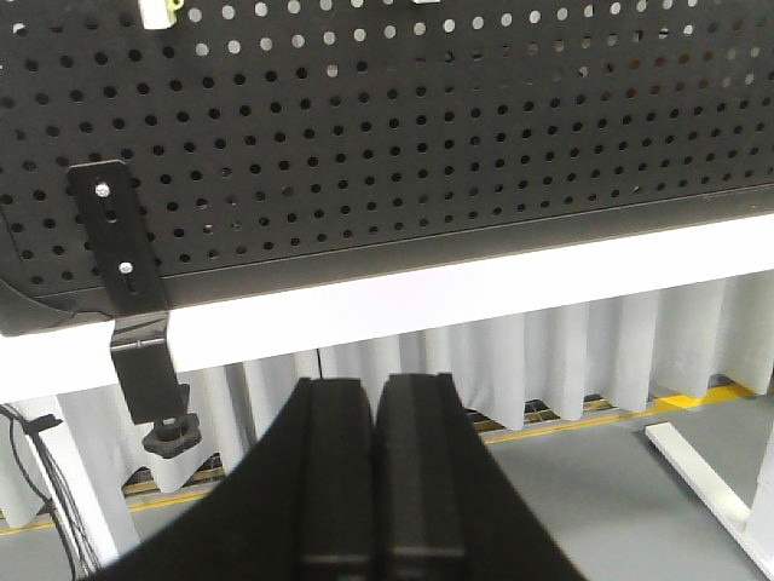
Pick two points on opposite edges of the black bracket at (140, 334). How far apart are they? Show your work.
True size ~ 18.3 cm
Edge pixels: (97, 164), (172, 456)
Apparent size = sqrt((172 - 97)**2 + (456 - 164)**2) = 301 px
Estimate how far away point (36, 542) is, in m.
1.242
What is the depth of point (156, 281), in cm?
35.1
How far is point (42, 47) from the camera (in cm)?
28.8
